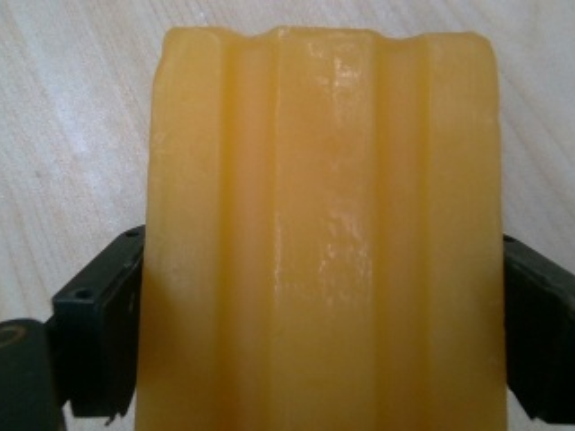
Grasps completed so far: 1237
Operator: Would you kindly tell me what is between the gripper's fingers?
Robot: A yellow-orange block with lengthwise grooves is between the gripper's fingers.
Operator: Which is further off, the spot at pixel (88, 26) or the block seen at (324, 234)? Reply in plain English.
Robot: Of the pair the spot at pixel (88, 26) and the block seen at (324, 234), the one farther out is the spot at pixel (88, 26).
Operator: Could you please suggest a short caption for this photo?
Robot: Ridged yellow-orange block between black fingers
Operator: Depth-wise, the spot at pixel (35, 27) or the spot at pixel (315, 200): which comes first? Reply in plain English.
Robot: Looking at the spot at pixel (35, 27) and the spot at pixel (315, 200), what sits nearer the lens is the spot at pixel (315, 200).
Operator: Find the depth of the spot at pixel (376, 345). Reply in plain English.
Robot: In this image, the depth of the spot at pixel (376, 345) is roughly 0.074 meters.
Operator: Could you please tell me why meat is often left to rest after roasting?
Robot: Resting lets the juices settle back through the meat, so it loses less liquid when it is carved.
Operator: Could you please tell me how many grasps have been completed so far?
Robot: So far, 1237 grasps have been completed.
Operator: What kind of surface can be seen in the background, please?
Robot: A pale wood-grain surface
